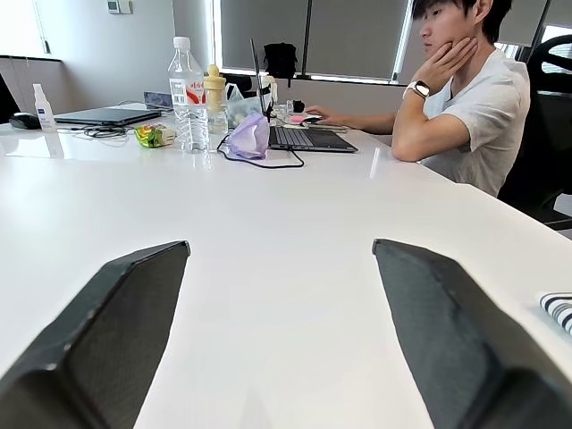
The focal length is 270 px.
Farther one, the spot at pixel (424, 147) or the spot at pixel (297, 396)?
The spot at pixel (424, 147).
How far would I have to move to get from the spot at pixel (506, 208) to the spot at pixel (525, 311) in a straight line? A rough figure will do.
30 cm.
Is the spot at pixel (315, 347) or the spot at pixel (492, 201) the nearer one?
The spot at pixel (315, 347).
Between the spot at pixel (317, 131) and the spot at pixel (315, 347), what's the distance? A rough figure will do.
88 cm.
The spot at pixel (506, 208) or the spot at pixel (317, 131), farther from camera?
The spot at pixel (317, 131).
Is distance camera to the spot at pixel (525, 311) smaller than 40 cm?
Yes.
What's the straight distance from the spot at pixel (424, 147) over to the spot at pixel (492, 201)? A rough figure will do.
23 cm.
